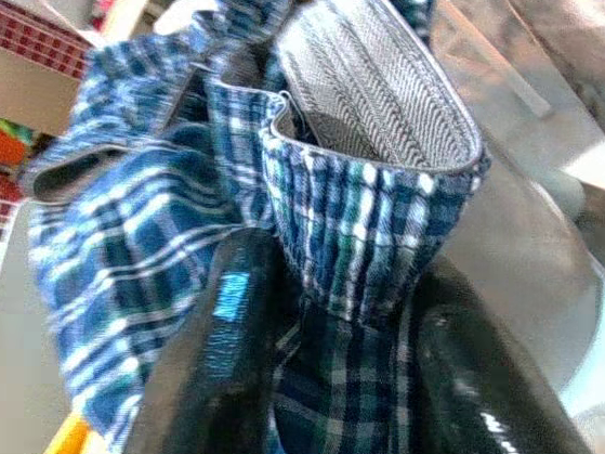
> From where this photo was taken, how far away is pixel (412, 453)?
7.2 centimeters.
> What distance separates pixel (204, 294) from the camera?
7.1 centimeters.
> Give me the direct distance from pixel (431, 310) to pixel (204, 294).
3.6 centimeters.
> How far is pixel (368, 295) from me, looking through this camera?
7.5 centimeters.
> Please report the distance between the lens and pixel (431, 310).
6.8 centimeters.
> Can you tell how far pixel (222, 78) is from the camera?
12.3 centimeters.
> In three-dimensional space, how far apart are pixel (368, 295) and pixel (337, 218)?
1.6 centimeters.
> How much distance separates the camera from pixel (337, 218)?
6.8 centimeters.
